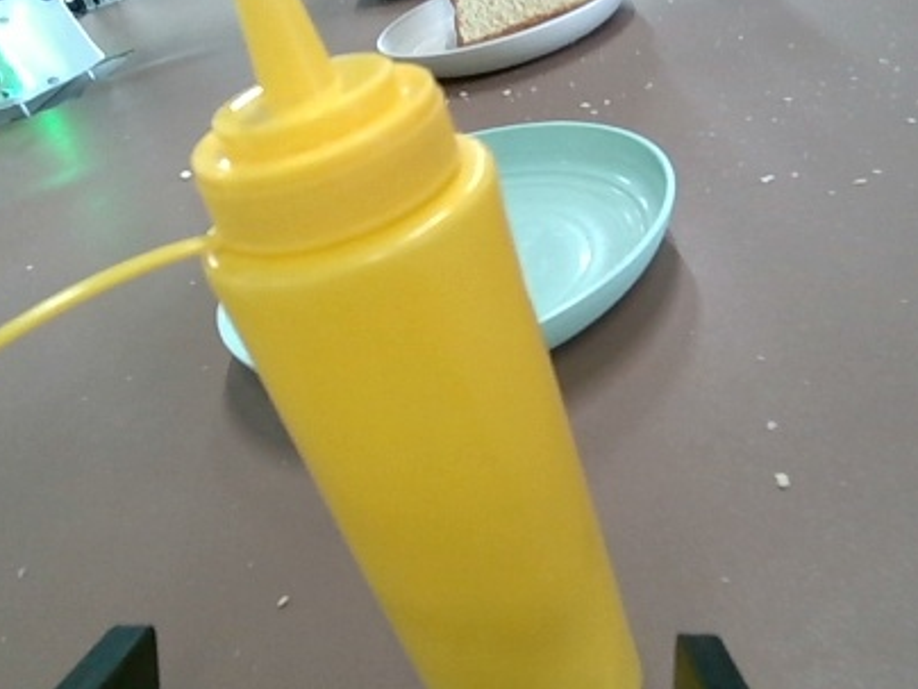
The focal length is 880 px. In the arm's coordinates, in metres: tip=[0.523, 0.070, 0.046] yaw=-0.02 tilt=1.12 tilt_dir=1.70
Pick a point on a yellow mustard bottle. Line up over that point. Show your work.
Yellow mustard bottle: pixel (407, 417)
Where the gripper would land: (424, 651)
Gap right in the picture ≈ 0.017 m
Gap up in the picture ≈ -0.002 m
Picture right, in the arm's axes = (cos(yaw), sin(yaw)) = (cos(-0.02), sin(-0.02)) = (1.000, -0.020)
Picture up, in the arm's axes = (-sin(yaw), cos(yaw)) = (0.020, 1.000)
Move = gap right × picture right + gap up × picture up = 0.017 × (1.000, -0.020) + (-0.002) × (0.020, 1.000) = (0.017, -0.002) m
New position = tip + move = (0.523, 0.070) + (0.017, -0.002) = (0.540, 0.068) m
Length of the move = √(0.017² + (-0.002)²) = 0.017 m
Lined up to begin with (within 0.02 m)? 0.017 < 0.02, so yes
